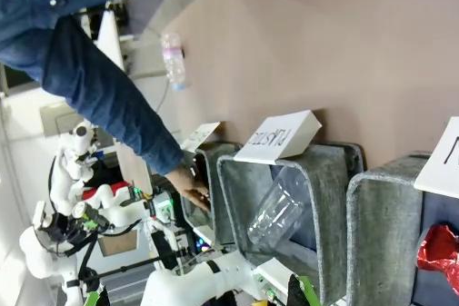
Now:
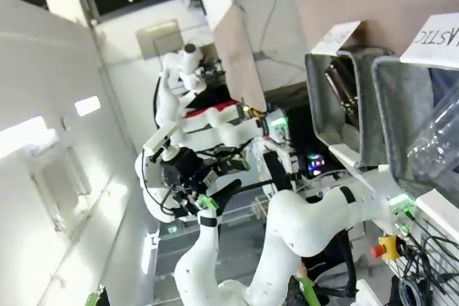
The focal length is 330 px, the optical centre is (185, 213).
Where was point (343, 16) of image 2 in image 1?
[209, 117]
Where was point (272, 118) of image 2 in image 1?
[158, 200]
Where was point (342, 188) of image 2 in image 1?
[208, 262]
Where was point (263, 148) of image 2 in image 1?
[151, 228]
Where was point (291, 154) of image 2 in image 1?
[176, 233]
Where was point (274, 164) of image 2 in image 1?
[160, 243]
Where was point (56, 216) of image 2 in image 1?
out of view
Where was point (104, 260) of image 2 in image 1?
out of view
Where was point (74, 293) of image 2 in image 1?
out of view
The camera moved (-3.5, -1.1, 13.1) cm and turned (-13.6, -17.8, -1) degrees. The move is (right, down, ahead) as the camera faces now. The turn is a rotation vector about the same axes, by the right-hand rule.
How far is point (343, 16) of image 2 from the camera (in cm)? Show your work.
Same point in image 1: (209, 117)
Lens distortion: too large to triangulate
Depth ≈ 57.2 cm
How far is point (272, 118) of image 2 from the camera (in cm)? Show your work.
Same point in image 1: (158, 200)
Lens distortion: too large to triangulate
Depth ≈ 177.8 cm
